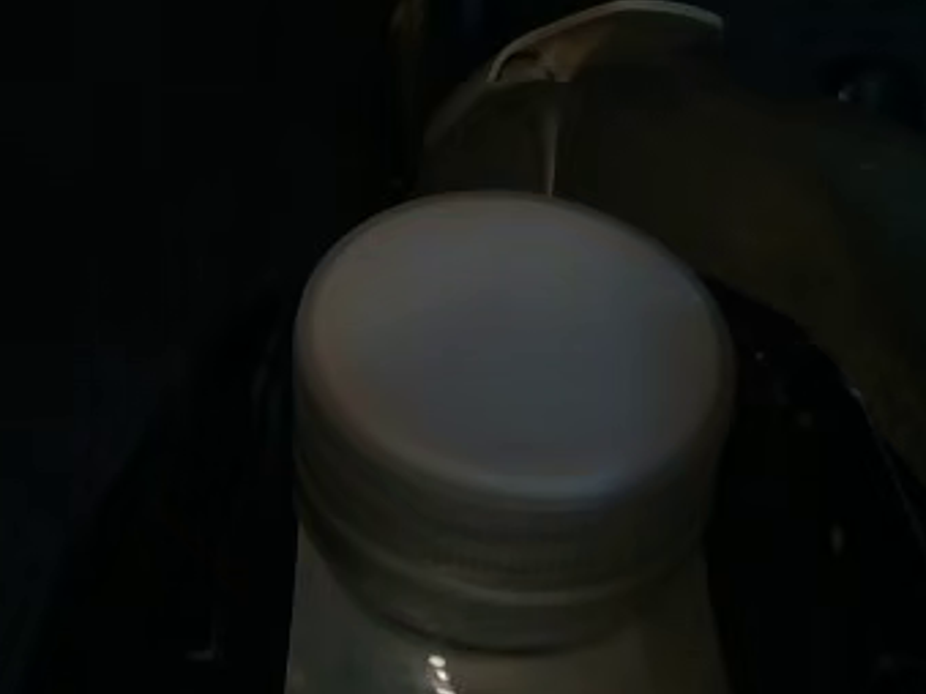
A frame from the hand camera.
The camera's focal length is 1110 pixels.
Q1. Judging by the image, how wide do you think the white cap at (x=512, y=381) is?
A1. About 1.3 inches across.

